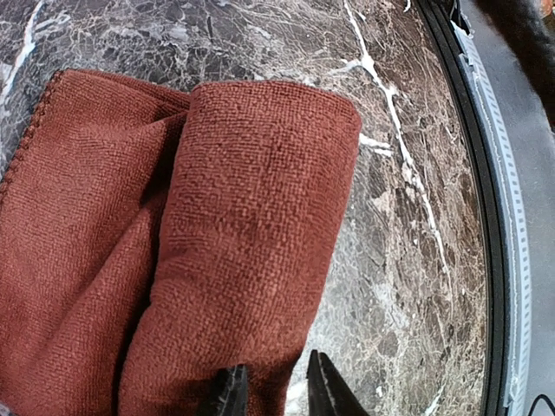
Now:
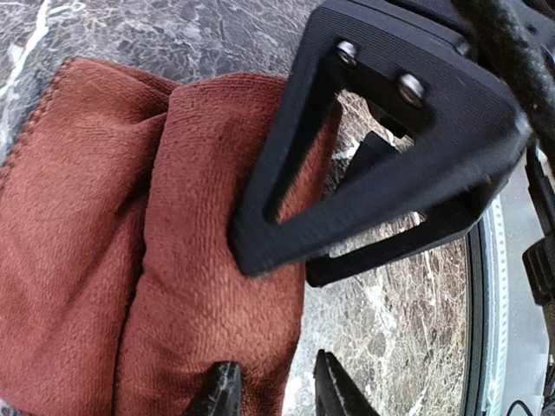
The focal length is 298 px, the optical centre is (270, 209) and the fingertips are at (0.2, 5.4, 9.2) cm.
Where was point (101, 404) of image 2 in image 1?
[90, 413]
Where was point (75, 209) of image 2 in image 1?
[68, 222]
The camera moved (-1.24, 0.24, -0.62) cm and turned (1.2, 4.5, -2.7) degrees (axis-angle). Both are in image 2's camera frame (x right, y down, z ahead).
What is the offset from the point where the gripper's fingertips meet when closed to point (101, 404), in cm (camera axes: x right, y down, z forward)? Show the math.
In image 1: (90, 413)
Lens distortion: too large to triangulate
Depth: about 7.7 cm
Right of the camera: about -5.9 cm
Down from the camera: about 6.9 cm
From the fingertips = (right, down, depth) - fingertips = (-5.9, 6.9, 7.7) - (0.2, 5.4, 9.2) = (-6.1, 1.5, -1.5) cm
Would closing now pinch that exact spot? no
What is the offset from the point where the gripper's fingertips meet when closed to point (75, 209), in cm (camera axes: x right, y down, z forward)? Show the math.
In image 1: (68, 222)
Lens distortion: too large to triangulate
Depth: about 9.5 cm
Right of the camera: about -7.3 cm
Down from the camera: about 0.0 cm
From the fingertips = (right, down, depth) - fingertips = (-7.3, 0.0, 9.5) - (0.2, 5.4, 9.2) = (-7.5, -5.4, 0.3) cm
Would closing now pinch that exact spot? no
